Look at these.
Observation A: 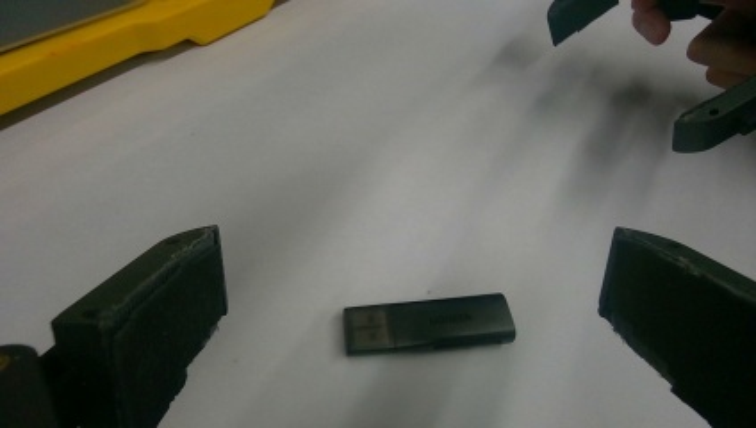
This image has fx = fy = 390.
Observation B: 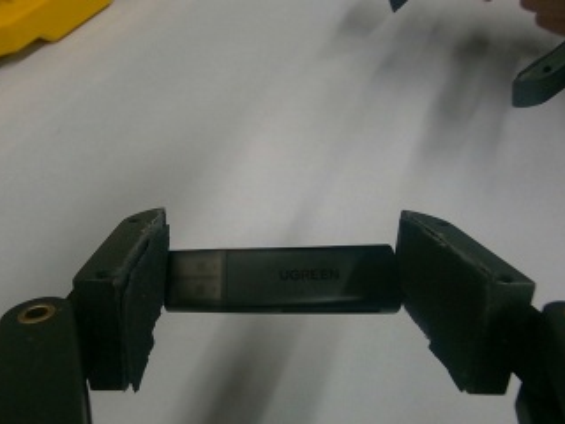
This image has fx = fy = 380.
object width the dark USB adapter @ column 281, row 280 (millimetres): 15
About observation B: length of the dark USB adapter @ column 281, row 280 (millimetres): 54
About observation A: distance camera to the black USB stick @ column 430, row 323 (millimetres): 139
